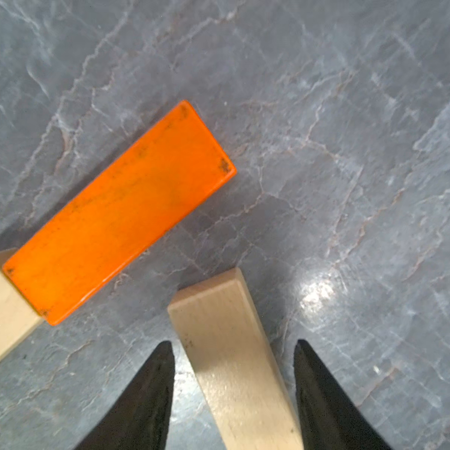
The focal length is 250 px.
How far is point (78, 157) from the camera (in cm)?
10.2
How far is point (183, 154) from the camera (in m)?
0.086
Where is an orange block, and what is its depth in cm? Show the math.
Position in the image: (174, 167)
Opposite edges: (24, 295), (212, 135)
Apparent size = √((212 - 24)² + (295 - 135)²) = 247 px
Actual size ≈ 9.0 cm
Depth = focal length × actual size / apparent size = 250 × 9.0 / 247 = 9.1 cm
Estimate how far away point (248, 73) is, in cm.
9.6
